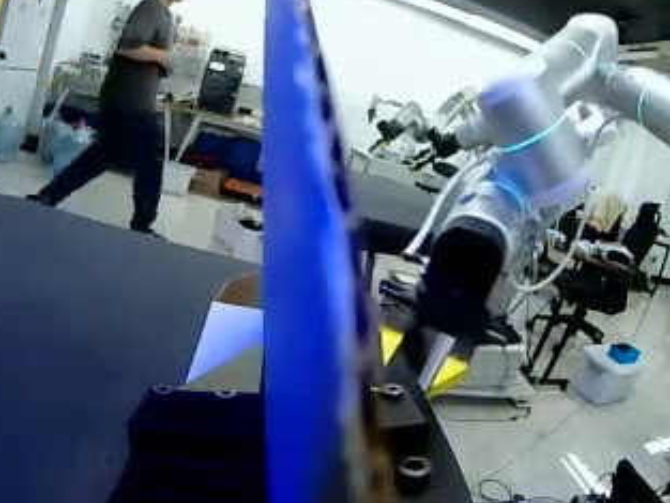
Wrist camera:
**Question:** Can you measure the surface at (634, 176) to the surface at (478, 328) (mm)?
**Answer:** 5971

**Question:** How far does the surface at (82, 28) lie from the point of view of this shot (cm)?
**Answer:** 391

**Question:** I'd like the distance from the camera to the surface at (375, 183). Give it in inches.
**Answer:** 82

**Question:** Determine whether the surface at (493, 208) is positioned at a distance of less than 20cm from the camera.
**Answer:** No.

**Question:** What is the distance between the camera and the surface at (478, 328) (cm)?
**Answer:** 41

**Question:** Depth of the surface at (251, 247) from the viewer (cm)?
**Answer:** 232

